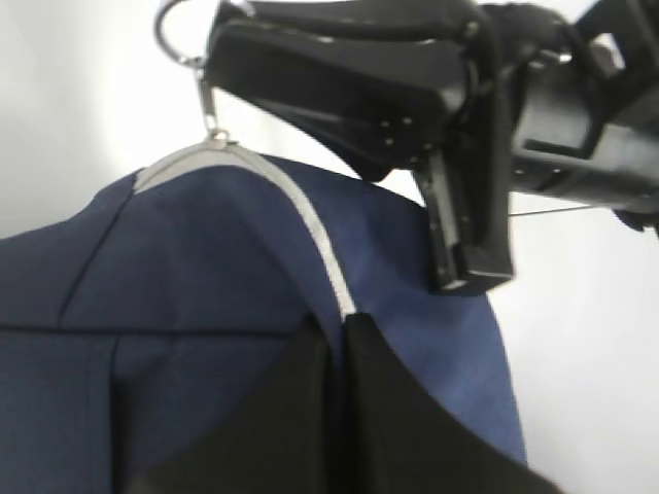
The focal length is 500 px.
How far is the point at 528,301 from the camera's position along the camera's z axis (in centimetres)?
64.3

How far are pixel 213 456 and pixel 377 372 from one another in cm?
3.5

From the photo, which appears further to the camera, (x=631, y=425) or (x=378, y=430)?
(x=631, y=425)

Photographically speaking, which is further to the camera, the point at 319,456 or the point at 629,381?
the point at 629,381

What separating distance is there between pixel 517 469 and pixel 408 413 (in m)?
0.018

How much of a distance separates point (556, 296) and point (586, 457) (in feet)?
0.689

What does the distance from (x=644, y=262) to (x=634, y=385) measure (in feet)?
0.492

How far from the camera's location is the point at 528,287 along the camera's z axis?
640 mm

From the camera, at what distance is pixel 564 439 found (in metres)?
0.652

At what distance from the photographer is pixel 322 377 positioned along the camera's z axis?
9.1 cm

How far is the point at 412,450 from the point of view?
6.6 centimetres

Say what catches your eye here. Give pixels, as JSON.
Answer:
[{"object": "zipper", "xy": [325, 248]}]

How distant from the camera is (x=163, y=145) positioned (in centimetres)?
32.3

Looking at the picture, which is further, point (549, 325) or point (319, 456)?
point (549, 325)

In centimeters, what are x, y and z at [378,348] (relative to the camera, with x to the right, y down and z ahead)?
(0.9, 2.3, 9.8)

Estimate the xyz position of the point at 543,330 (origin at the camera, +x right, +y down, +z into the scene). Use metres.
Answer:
(0.269, 0.126, 0.641)

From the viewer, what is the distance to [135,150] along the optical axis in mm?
308

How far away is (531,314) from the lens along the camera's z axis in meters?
0.644
